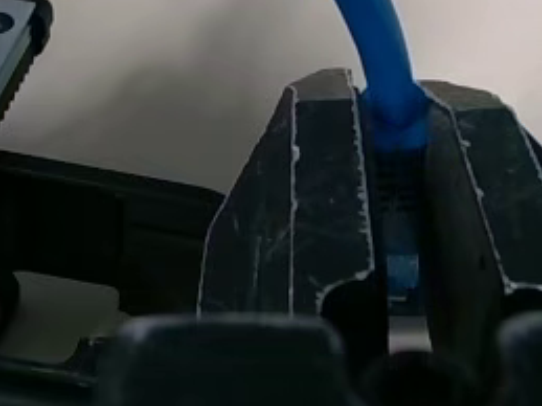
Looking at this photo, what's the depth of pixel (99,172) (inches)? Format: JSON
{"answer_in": 5.4}
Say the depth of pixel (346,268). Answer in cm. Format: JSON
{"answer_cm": 6.8}
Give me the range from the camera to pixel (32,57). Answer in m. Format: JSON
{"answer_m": 0.145}
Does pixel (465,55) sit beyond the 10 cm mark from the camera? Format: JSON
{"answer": true}
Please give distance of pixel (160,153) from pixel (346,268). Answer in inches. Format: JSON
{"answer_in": 4.2}
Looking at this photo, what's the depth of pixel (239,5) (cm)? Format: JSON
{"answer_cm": 18.5}
